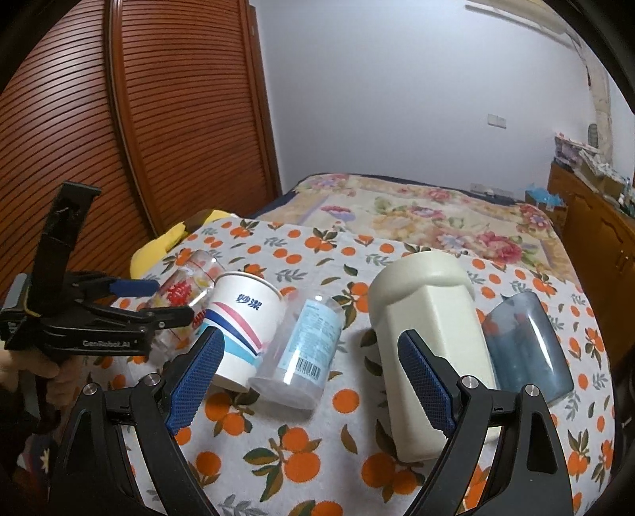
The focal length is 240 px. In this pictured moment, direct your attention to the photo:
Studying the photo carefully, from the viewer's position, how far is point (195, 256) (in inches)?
9.18

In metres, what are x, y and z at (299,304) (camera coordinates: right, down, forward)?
(-0.008, 0.031, 0.181)

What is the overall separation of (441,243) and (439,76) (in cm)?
147.8

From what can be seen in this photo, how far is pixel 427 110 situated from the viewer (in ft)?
4.72

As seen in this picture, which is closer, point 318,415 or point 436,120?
point 318,415

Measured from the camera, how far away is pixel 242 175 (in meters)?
1.04

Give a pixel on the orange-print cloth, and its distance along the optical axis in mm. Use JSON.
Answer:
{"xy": [318, 448], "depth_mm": 138}

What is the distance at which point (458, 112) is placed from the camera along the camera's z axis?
1337 mm

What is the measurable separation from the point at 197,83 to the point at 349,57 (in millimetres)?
1372

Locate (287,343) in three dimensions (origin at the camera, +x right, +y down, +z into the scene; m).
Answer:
(-0.016, 0.053, 0.156)

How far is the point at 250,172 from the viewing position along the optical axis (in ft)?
3.57

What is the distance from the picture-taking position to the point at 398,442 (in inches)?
4.33

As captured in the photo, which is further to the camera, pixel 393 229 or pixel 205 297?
pixel 393 229

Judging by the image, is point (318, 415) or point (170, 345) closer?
point (318, 415)

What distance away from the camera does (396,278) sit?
16.0cm

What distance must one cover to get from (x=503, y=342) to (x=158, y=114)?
37.36 inches

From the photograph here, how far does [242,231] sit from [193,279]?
0.19 m

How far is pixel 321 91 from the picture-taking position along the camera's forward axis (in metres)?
1.65
